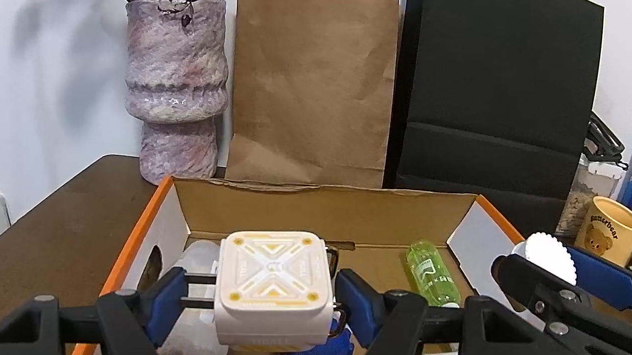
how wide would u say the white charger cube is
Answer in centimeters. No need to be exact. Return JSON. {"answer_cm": 4}
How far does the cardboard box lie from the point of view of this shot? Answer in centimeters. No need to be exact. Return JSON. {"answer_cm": 38}
